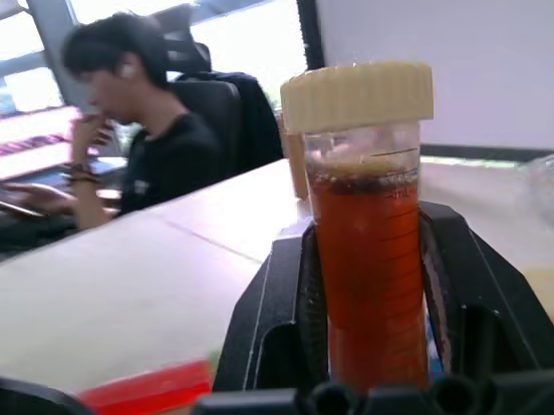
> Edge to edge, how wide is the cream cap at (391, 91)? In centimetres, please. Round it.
It measures about 1cm.
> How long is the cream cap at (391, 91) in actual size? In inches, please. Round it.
I'd say 1in.
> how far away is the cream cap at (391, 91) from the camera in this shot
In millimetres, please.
73mm from the camera.
